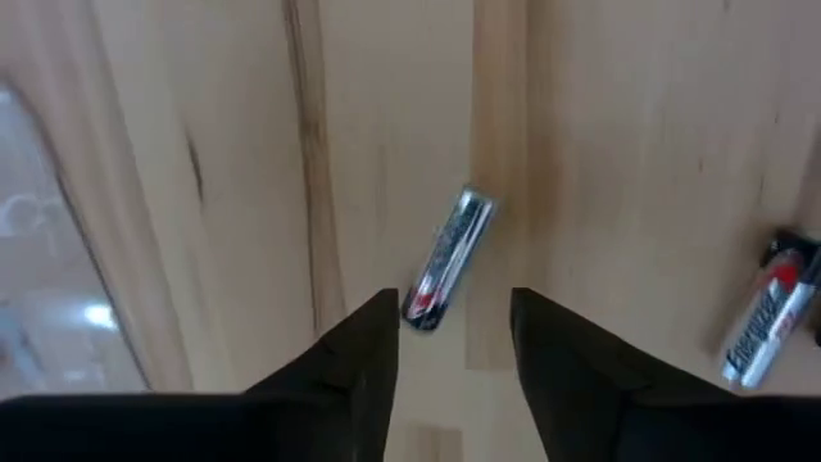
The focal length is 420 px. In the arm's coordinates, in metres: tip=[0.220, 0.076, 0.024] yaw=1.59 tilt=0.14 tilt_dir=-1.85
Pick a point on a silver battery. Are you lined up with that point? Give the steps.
Silver battery: at (447, 258)
Where the gripper would land: (455, 271)
Error right in the image ≈ -0.003 m
Error up in the image ≈ 0.004 m
Image right, in the arm's axes = (cos(yaw), sin(yaw)) = (cos(1.59), sin(1.59)) = (-0.019, 1.000)
Image up, in the arm's axes = (-sin(yaw), cos(yaw)) = (-1.000, -0.019)
Move = error right × image right + error up × image up = -0.003 × (-0.019, 1.000) + 0.004 × (-1.000, -0.019) = (-0.004, -0.003) m
New position = tip + move = (0.220, 0.076) + (-0.004, -0.003) = (0.216, 0.073) m
Distance to move = √((-0.004)² + (-0.003)²) = 0.005 m
Lined up (within 0.02 m)? 0.005 < 0.02, so yes
